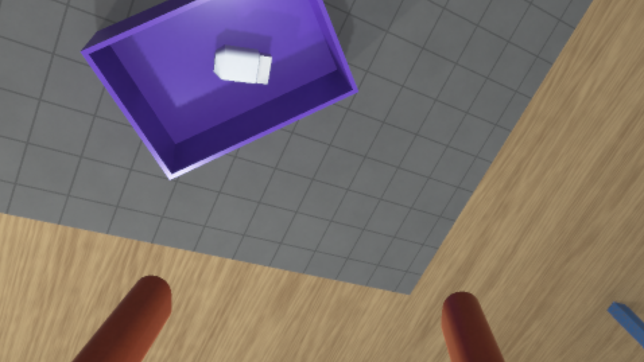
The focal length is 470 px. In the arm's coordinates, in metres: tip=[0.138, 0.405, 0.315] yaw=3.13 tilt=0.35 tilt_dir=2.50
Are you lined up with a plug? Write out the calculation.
Plug: at (241, 65)
Going straight down, the gripper lands at: (247, 67)
Gap right in the picture ~ -0.004 m
Gap up in the picture ~ 0.003 m
Picture right, in the arm's axes = (cos(yaw), sin(yaw)) = (cos(3.13), sin(3.13)) = (-1.000, 0.012)
Picture up, in the arm's axes = (-sin(yaw), cos(yaw)) = (-0.012, -1.000)
Move = gap right * picture right + gap up * picture up = -0.004 * (-1.000, 0.012) + 0.003 * (-0.012, -1.000) = (0.004, -0.003) m
New position = tip + move = (0.138, 0.405) + (0.004, -0.003) = (0.142, 0.402) m
Distance to move = sqrt(0.004**2 + (-0.003)**2) = 0.005 m
Lined up (within 0.02 m)? 0.005 < 0.02, so yes
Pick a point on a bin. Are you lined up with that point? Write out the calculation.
Bin: at (183, 53)
Going straight down, the gripper lands at: (247, 67)
Gap right in the picture ~ -0.045 m
Gap up in the picture ~ 0.007 m
Picture right, in the arm's axes = (cos(yaw), sin(yaw)) = (cos(3.13), sin(3.13)) = (-1.000, 0.012)
Picture up, in the arm's axes = (-sin(yaw), cos(yaw)) = (-0.012, -1.000)
Move = gap right * picture right + gap up * picture up = -0.045 * (-1.000, 0.012) + 0.007 * (-0.012, -1.000) = (0.045, -0.008) m
New position = tip + move = (0.138, 0.405) + (0.045, -0.008) = (0.183, 0.397) m
Distance to move = sqrt(0.045**2 + (-0.008)**2) = 0.046 m
Lined up (within 0.02 m)? 0.046 >= 0.02, so no
